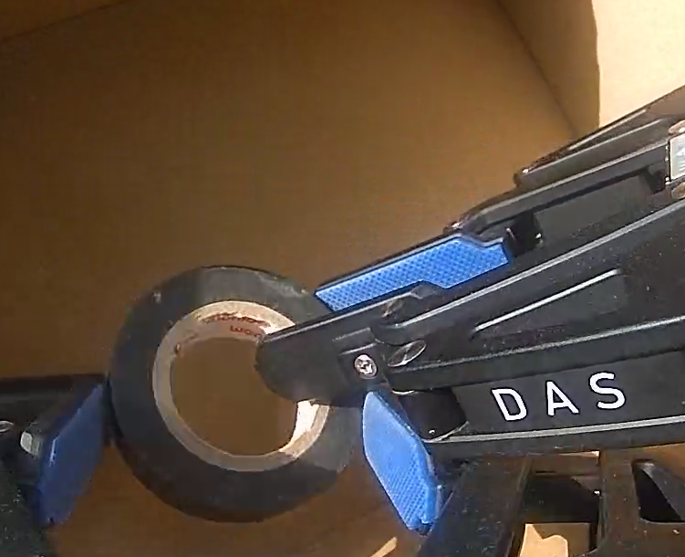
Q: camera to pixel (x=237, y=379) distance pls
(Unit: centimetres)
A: 20.2 cm
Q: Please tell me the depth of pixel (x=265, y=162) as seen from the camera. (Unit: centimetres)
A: 22.1 cm
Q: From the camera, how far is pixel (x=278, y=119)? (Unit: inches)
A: 8.9 in
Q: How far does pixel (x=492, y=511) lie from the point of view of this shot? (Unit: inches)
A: 3.2 in
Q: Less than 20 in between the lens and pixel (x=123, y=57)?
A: yes
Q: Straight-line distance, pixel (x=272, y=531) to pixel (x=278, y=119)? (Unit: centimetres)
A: 13.3 cm
